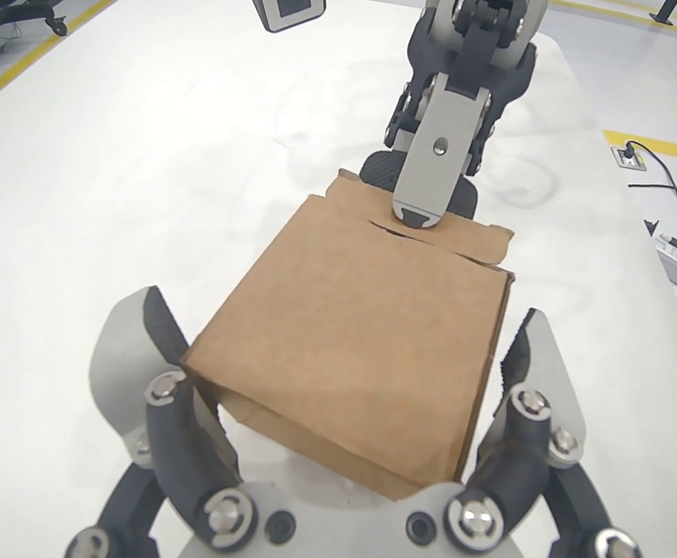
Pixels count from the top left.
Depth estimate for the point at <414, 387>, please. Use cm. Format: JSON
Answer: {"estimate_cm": 9.2}
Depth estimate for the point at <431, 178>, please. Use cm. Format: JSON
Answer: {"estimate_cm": 13.0}
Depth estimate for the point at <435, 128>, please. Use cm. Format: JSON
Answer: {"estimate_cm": 12.7}
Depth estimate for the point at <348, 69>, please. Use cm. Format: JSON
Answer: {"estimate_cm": 35.1}
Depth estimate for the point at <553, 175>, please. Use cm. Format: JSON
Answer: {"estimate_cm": 27.4}
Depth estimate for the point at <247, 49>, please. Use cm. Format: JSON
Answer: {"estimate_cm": 36.7}
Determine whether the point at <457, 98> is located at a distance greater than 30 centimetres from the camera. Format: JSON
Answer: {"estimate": false}
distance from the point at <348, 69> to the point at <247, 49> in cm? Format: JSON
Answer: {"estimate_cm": 11.5}
